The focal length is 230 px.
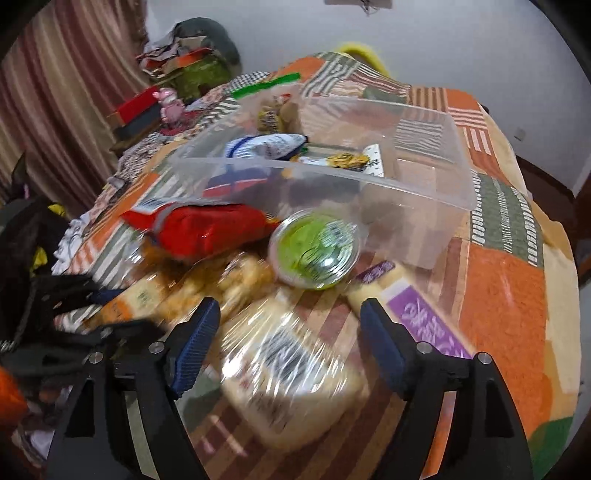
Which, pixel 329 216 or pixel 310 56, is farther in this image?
pixel 310 56

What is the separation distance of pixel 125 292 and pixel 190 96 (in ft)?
5.318

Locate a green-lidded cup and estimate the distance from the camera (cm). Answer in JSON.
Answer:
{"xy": [314, 251], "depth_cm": 13.6}

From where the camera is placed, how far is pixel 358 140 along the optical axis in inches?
9.93

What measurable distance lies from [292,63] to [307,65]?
0.064m

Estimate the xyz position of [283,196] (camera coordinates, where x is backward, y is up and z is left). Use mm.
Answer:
(-163, 35, 3)

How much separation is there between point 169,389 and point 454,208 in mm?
149

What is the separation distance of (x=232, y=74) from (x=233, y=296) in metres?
1.940

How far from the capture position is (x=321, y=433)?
0.300 ft

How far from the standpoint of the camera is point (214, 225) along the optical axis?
0.438 feet

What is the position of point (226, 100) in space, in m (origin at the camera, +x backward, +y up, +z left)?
(-0.553, 0.423, 0.181)

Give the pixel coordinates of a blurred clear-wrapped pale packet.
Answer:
[292,369]

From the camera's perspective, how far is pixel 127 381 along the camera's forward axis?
52 millimetres

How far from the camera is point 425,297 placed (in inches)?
4.57

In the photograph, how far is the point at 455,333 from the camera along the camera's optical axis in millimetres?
96

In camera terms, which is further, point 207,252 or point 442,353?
point 207,252

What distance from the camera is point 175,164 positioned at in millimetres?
190

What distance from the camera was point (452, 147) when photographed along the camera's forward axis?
0.483 ft

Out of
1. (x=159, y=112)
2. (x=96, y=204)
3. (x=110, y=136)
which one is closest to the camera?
(x=96, y=204)
